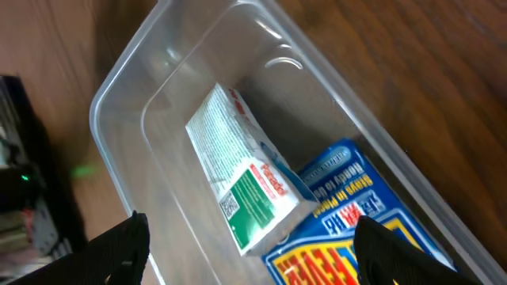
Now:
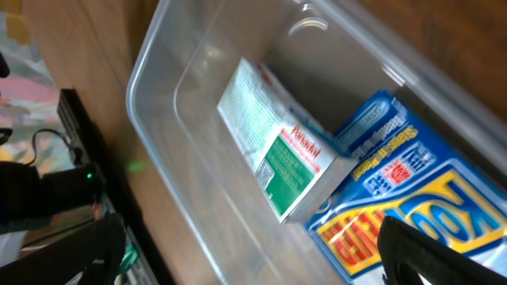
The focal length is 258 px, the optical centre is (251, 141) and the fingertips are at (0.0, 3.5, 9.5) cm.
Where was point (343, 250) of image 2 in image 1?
[296, 282]
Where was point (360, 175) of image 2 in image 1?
[320, 212]
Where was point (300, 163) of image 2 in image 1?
[267, 200]
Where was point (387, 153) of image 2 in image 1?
[346, 197]
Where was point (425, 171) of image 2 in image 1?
[375, 217]
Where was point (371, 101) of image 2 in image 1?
[335, 147]
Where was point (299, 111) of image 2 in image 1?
[269, 147]
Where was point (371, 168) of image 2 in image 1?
[331, 208]
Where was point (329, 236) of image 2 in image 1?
[284, 267]
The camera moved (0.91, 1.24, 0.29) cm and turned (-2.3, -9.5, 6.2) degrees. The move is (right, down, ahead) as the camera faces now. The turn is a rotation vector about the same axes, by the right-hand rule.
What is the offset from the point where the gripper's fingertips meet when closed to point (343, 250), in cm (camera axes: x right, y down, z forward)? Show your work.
Match in image 1: (296, 282)
Lens distortion: small
With the camera's turn undone = (296, 282) rotated by (2.3, 9.5, -6.2) degrees = (355, 267)
Shift in y = 267 - 250 = 17 px
Pixels from centre = 267 - 141 = 126 px
Depth = (focal length * move down - pixels from centre * move ahead) / shift = (258 * 1.24 - 126 * 0.29) / 17 = (319.92 - 36.54) / 17 = 283.38 / 17 = 16.7 cm
Right of the camera = (x - centre x) * depth / focal length = (343 - 251) * 16.7 / 258 = 6.0 cm
Down from the camera = (y - centre y) * depth / focal length = (250 - 141) * 16.7 / 258 = 7.1 cm
Offset = (right, down, depth) - fingertips = (6.0, 7.1, 16.7) - (0.0, 3.5, 9.5) = (6.0, 3.6, 7.2) cm
Between the fingers? no
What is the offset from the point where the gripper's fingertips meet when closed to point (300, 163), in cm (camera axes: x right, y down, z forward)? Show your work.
Match in image 1: (267, 200)
Lens distortion: small
With the camera's turn undone = (267, 200) rotated by (2.3, 9.5, -6.2) degrees = (316, 186)
Shift in y = 186 - 163 = 23 px
Pixels from centre = 186 - 141 = 45 px
Depth = (focal length * move down - pixels from centre * move ahead) / shift = (258 * 1.24 - 45 * 0.29) / 23 = (319.92 - 13.05) / 23 = 306.87 / 23 = 13.3 cm
Right of the camera = (x - centre x) * depth / focal length = (300 - 251) * 13.3 / 258 = 2.5 cm
Down from the camera = (y - centre y) * depth / focal length = (163 - 141) * 13.3 / 258 = 1.1 cm
Offset = (right, down, depth) - fingertips = (2.5, 1.1, 13.3) - (0.0, 3.5, 9.5) = (2.5, -2.4, 3.8) cm
Between the fingers? no
